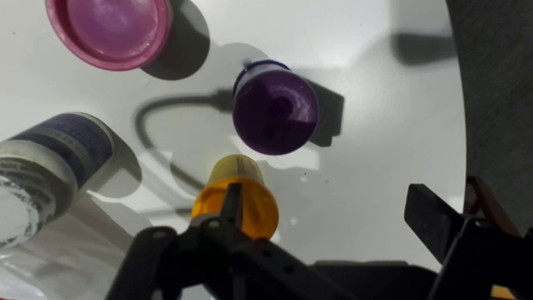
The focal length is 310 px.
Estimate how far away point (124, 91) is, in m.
0.20
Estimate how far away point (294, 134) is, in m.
0.16
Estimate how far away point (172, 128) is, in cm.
21.4
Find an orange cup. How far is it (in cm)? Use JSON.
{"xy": [262, 208], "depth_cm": 18.1}
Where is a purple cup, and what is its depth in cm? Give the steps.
Location: (275, 112)
Edge pixels: (246, 144), (297, 75)
Size in pixels = √((297 - 246)² + (144 - 75)²) = 86 px
True size ≈ 4.4 cm
Depth = focal length × true size / size in pixels = 310 × 4.4 / 86 = 15.9 cm
